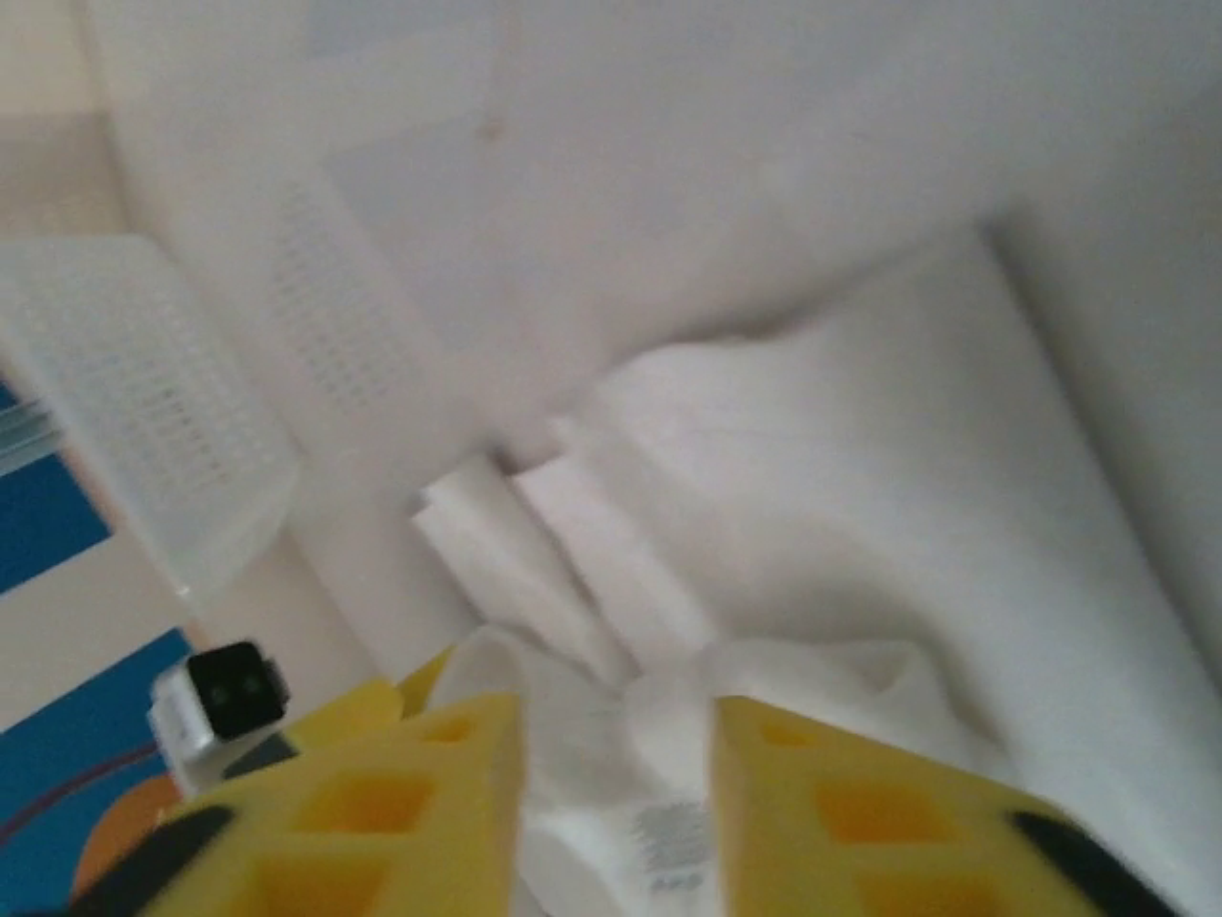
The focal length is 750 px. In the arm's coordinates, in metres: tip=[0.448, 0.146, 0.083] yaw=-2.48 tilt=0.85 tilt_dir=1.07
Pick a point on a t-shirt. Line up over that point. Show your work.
T-shirt: pixel (862, 476)
Where the gripper would land: (907, 464)
Gap right in the picture ≈ -0.007 m
Gap up in the picture ≈ -0.009 m
Picture right, in the arm's axes = (cos(yaw), sin(yaw)) = (cos(-2.48), sin(-2.48)) = (-0.789, -0.614)
Picture up, in the arm's axes = (-sin(yaw), cos(yaw)) = (0.614, -0.789)
Move = gap right × picture right + gap up × picture up = -0.007 × (-0.789, -0.614) + (-0.009) × (0.614, -0.789) = (0.000, 0.011) m
Target = tip + move = (0.448, 0.146) + (0.000, 0.011) = (0.448, 0.157) m
Distance to move = √(0.000² + 0.011²) = 0.011 m
Lined up already (within 0.02 m)? 0.011 < 0.02, so yes
